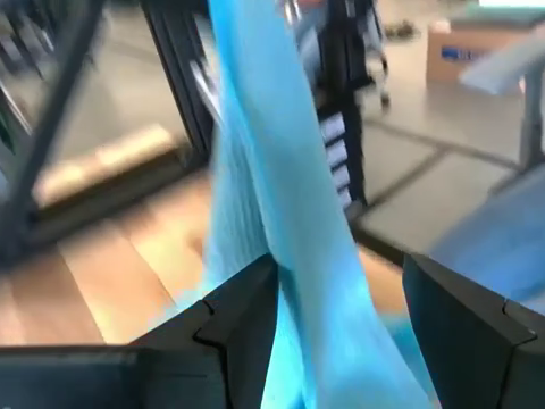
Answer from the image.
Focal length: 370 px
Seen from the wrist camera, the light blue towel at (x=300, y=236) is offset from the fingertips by 14 millimeters left.
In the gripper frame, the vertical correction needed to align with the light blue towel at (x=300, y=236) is 12 millimeters up.
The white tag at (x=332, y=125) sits 424 millimeters from the gripper's fingertips.
